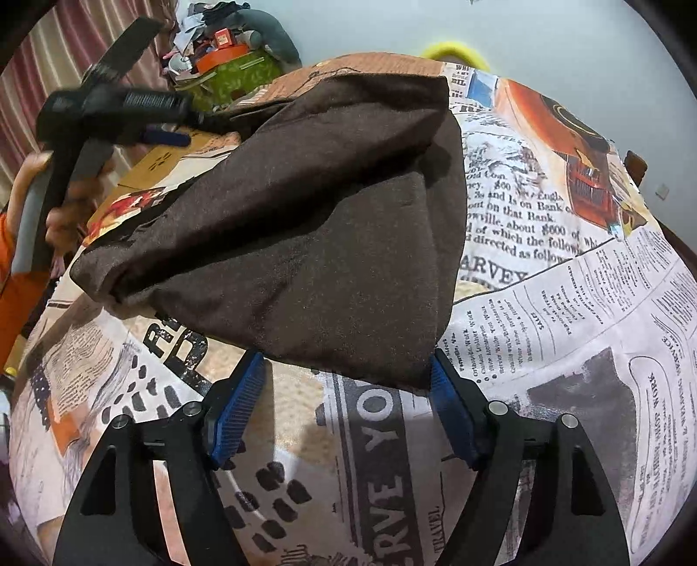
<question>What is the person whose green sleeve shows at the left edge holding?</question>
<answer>The sleeve is orange; a black gripper.</answer>
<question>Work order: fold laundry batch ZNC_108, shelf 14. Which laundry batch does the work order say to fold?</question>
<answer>The work order says to fold batch ZNC_108.</answer>
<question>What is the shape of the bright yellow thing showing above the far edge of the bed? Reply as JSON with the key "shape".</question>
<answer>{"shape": "curved arc"}</answer>
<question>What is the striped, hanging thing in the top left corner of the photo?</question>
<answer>It is a curtain.</answer>
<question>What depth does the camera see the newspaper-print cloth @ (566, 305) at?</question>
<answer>That's 0.098 m.</answer>
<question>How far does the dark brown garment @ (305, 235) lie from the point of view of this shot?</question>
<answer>Roughly 0.128 m from the viewpoint.</answer>
